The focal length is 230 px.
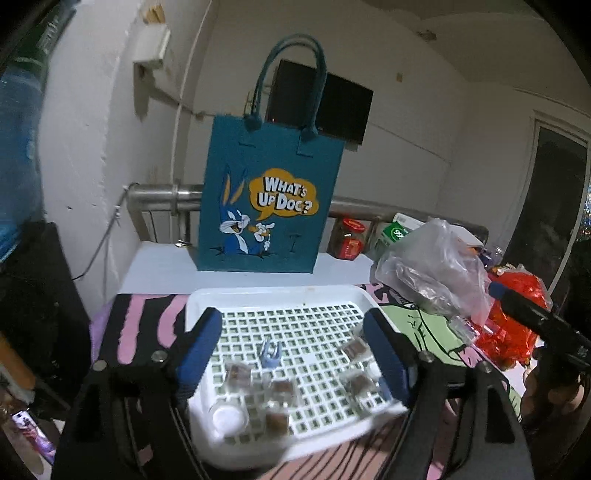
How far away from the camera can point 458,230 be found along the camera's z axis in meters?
0.731

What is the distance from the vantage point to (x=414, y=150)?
178.9 cm

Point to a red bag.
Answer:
[517, 325]

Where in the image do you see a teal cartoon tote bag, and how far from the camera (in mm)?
[266,207], 434 mm

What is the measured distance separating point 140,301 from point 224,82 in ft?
4.746

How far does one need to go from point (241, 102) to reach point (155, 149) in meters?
0.966

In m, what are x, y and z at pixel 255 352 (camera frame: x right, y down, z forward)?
(-0.049, 0.137, 0.278)

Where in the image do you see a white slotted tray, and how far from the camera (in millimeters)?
[277,295], 365 millimeters

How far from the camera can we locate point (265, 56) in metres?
1.104

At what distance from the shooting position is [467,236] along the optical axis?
0.695 m

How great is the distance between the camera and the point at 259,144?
1.225 ft

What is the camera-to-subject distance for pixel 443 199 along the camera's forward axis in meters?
2.167

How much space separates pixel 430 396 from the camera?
52 mm

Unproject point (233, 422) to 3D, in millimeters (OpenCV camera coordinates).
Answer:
(-62, 182, 181)

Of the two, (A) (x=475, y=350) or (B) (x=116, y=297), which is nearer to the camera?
(B) (x=116, y=297)

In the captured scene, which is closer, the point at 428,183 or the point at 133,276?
the point at 133,276

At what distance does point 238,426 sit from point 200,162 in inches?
58.71

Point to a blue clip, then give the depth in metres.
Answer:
(269,362), 0.256 metres

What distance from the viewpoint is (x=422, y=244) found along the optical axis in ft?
1.489

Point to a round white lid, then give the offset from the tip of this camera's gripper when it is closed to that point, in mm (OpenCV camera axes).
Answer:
[227, 419], offset (-69, 145, 53)

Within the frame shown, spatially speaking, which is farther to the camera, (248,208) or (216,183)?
(248,208)

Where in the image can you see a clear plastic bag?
[432,270]

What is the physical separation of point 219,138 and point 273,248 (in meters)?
0.244
